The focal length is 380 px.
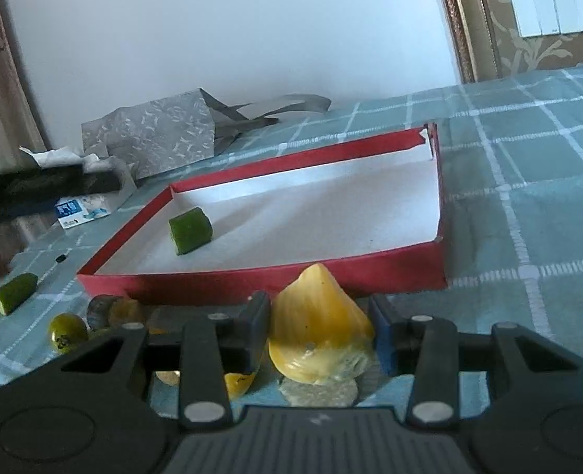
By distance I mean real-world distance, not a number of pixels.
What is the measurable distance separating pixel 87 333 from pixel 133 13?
88.2cm

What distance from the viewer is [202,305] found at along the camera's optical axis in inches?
11.22

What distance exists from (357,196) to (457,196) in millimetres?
91

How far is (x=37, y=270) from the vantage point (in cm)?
48.3

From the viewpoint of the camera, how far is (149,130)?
631 millimetres

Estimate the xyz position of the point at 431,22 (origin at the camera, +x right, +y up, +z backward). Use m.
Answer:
(0.283, 0.436, -0.672)

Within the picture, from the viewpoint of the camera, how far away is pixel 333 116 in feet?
2.066

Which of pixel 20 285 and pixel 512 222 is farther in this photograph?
pixel 20 285

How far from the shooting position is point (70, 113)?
105.6 cm

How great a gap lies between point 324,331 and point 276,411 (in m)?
0.061

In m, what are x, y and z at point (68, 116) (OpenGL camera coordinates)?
(-0.726, 0.370, -1.064)

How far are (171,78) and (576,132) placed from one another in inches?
35.25

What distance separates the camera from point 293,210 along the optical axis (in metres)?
0.366

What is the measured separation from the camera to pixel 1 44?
914 millimetres

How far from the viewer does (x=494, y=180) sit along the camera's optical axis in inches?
11.74

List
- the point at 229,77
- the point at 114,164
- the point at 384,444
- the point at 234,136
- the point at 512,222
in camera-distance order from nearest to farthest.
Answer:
the point at 384,444, the point at 512,222, the point at 114,164, the point at 234,136, the point at 229,77

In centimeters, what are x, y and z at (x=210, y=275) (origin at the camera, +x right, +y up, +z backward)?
(-5.4, -2.6, -25.7)

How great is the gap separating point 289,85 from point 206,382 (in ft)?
2.793

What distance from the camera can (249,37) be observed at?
797mm

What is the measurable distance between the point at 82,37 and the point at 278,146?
31.93 inches

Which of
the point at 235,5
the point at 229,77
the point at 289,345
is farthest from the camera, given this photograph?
the point at 229,77

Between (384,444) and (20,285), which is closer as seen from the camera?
(384,444)

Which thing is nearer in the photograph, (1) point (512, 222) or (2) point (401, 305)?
(2) point (401, 305)
